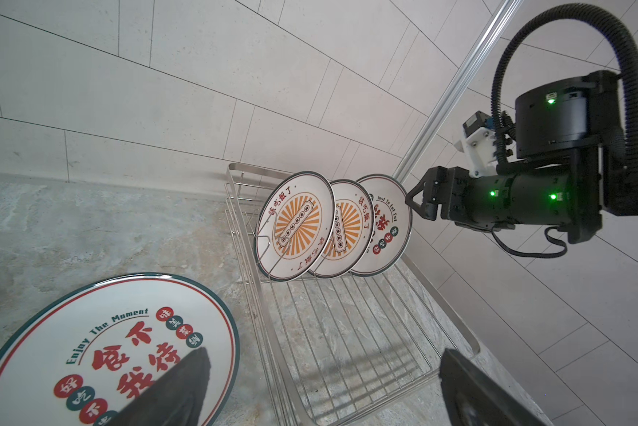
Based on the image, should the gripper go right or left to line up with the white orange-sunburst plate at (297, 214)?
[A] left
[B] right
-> A
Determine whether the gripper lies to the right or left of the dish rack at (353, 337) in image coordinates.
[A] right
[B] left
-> B
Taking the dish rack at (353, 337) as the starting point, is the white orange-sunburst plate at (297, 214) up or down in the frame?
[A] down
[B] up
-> B
